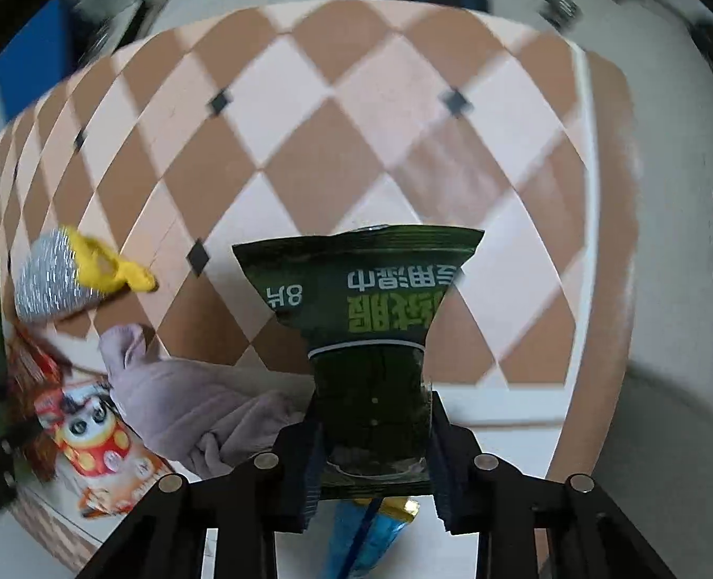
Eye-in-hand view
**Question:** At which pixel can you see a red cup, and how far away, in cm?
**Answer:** No red cup in this image.

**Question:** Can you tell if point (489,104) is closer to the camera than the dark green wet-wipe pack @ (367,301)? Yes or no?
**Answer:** No.

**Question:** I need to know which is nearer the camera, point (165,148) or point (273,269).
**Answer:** Point (273,269).

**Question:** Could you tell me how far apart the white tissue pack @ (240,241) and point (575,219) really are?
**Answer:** No white tissue pack visible.

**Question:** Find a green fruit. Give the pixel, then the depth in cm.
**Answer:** Green fruit not found.

